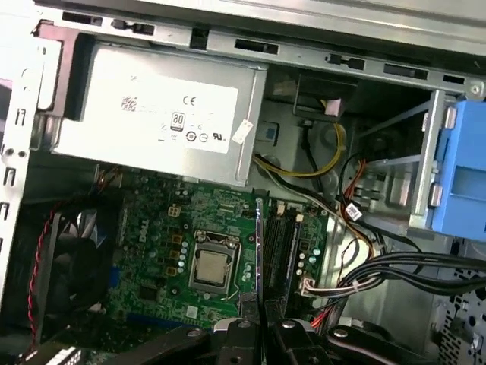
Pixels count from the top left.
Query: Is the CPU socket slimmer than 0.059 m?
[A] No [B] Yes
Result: B
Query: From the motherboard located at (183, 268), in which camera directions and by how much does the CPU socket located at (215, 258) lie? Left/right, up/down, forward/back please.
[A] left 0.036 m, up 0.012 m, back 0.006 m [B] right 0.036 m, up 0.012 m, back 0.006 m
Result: B
